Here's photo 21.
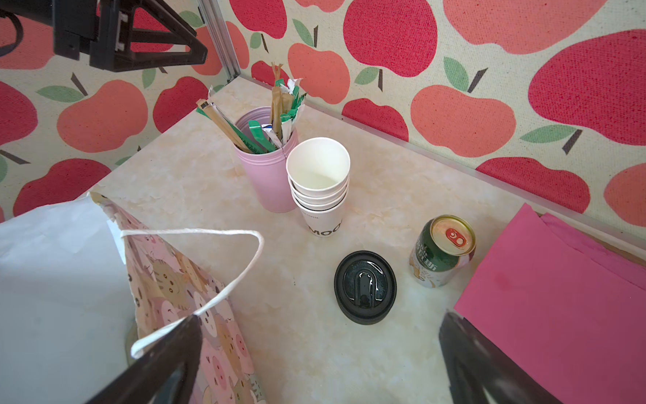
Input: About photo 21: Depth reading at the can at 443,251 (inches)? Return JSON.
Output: {"estimate_in": 12.1}
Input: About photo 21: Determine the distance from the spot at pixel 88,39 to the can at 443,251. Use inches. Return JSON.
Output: {"estimate_in": 15.3}
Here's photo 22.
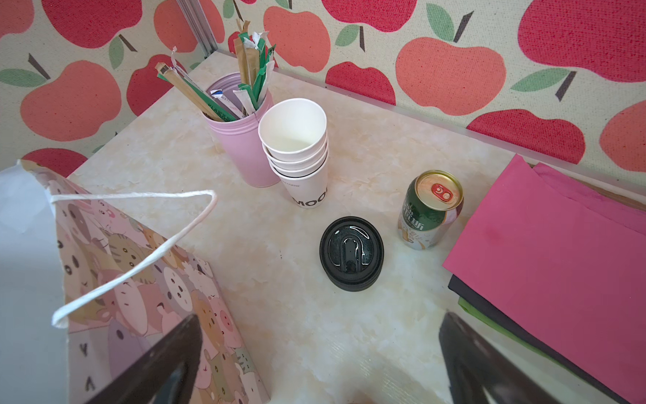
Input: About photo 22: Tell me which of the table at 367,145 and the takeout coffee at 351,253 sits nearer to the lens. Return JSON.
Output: {"estimate": "takeout coffee"}
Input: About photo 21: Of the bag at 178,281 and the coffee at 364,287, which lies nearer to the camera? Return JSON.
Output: {"estimate": "bag"}
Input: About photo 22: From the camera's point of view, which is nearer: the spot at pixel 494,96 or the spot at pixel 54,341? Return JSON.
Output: {"estimate": "spot at pixel 54,341"}
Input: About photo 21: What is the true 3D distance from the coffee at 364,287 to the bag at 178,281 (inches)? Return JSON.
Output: {"estimate_in": 9.0}
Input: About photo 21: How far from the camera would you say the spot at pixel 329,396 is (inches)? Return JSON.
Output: {"estimate_in": 13.4}
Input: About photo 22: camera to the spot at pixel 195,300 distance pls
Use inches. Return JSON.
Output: {"estimate_in": 10.9}
